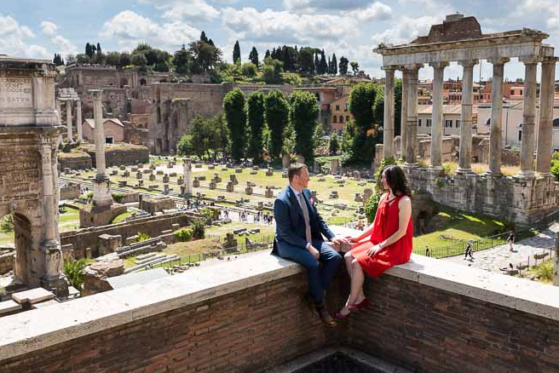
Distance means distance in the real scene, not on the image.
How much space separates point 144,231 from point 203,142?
3809 centimetres

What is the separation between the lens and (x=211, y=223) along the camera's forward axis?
32811 millimetres

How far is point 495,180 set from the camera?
2500 cm

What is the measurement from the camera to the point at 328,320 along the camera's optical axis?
492cm

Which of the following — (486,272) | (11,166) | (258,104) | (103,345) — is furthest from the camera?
(258,104)

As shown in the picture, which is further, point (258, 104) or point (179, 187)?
point (258, 104)

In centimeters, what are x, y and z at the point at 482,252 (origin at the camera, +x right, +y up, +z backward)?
(758, -246, -2136)

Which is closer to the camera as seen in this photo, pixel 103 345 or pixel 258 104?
pixel 103 345

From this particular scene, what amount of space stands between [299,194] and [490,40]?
21814 mm

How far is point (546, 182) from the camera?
24818 mm

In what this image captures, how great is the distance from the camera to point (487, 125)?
57171mm

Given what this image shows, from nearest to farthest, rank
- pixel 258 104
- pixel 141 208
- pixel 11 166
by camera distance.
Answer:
pixel 11 166
pixel 141 208
pixel 258 104

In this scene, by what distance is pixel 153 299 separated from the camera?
4.04 metres

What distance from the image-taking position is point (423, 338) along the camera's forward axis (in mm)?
4649

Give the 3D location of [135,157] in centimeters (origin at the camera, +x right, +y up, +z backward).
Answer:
(-1728, 344, -6860)

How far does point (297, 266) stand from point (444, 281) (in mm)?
1216

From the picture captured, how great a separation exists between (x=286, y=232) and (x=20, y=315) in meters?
2.16

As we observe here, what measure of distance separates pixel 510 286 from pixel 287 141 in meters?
57.2

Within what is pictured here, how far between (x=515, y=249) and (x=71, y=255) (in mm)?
18583

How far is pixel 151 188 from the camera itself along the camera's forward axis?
4747cm

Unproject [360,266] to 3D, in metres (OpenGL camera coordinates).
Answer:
(0.70, -0.68, -4.90)

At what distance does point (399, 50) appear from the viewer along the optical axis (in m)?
27.3

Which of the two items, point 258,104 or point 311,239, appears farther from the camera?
point 258,104
